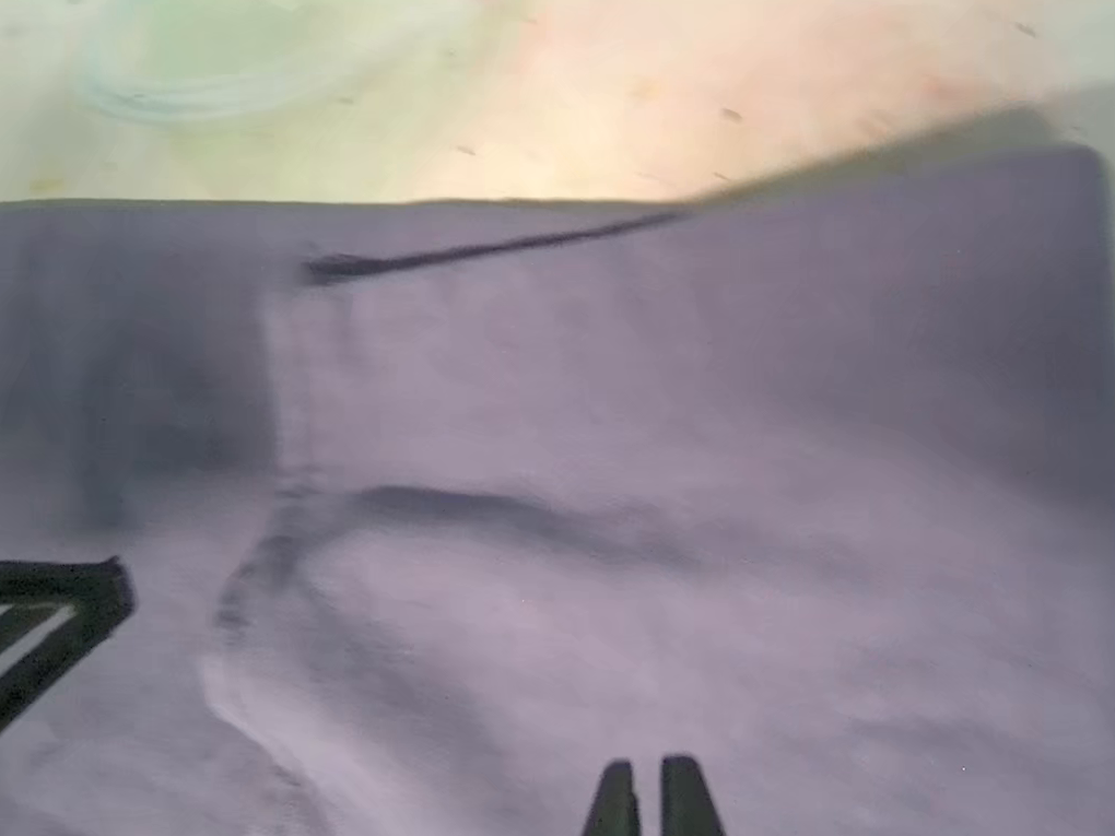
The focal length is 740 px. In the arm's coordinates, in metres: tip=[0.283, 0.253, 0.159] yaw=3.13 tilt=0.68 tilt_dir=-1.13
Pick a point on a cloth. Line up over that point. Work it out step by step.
Cloth: at (540, 493)
Going straight down, the gripper lands at: (767, 632)
Error right in the image: about -0.068 m
Error up in the image: about 0.033 m
Image right, in the arm's axes = (cos(yaw), sin(yaw)) = (cos(3.13), sin(3.13)) = (-1.000, 0.012)
Image up, in the arm's axes = (-sin(yaw), cos(yaw)) = (-0.012, -1.000)
Move = error right * image right + error up * image up = -0.068 * (-1.000, 0.012) + 0.033 * (-0.012, -1.000) = (0.068, -0.034) m
Target = tip + move = (0.283, 0.253) + (0.068, -0.034) = (0.351, 0.219) m
Distance to move = sqrt(0.068^2 + (-0.034)^2) = 0.076 m
Already lined up (within 0.02 m)? 0.076 >= 0.02, so no
